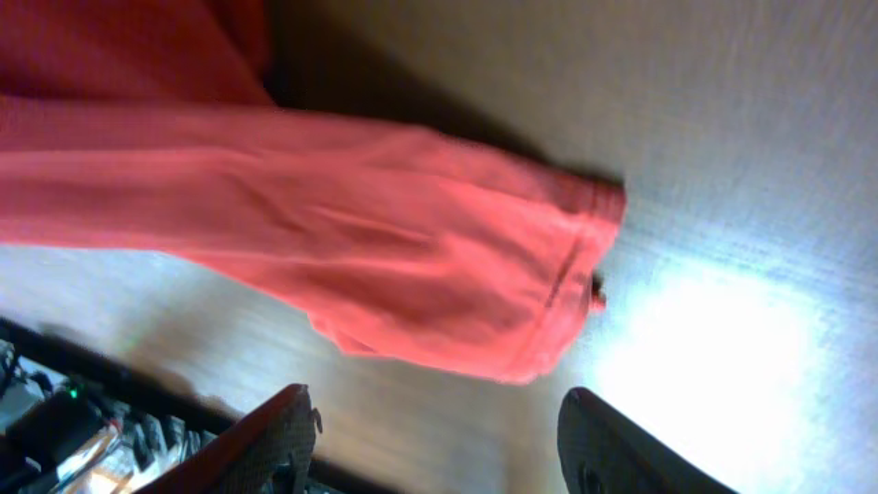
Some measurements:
| the fabric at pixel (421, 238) along-axis offset from the fingertips | 15 centimetres |
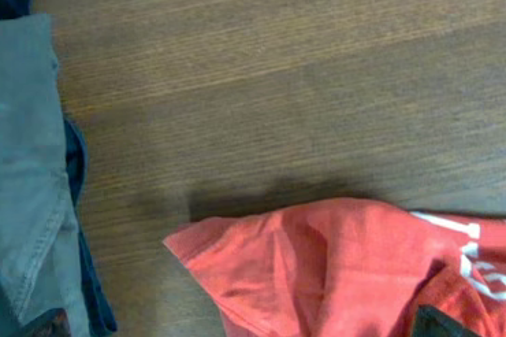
| the fabric at pixel (320, 273) along-axis offset from the fingertips | 13 centimetres |
